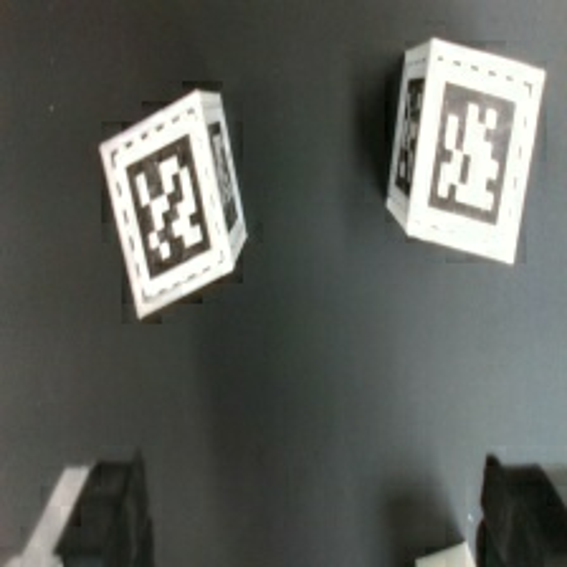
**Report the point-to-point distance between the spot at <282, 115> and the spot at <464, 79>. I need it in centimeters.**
6.0 centimetres.

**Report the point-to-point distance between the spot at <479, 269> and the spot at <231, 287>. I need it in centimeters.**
9.1 centimetres.

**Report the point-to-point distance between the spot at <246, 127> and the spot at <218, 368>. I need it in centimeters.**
5.3 centimetres.

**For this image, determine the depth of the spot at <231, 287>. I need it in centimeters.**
15.1 centimetres.

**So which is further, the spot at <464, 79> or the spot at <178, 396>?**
The spot at <178, 396>.

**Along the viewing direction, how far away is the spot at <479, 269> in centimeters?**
14.5 centimetres.

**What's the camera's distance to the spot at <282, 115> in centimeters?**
14.1 centimetres.

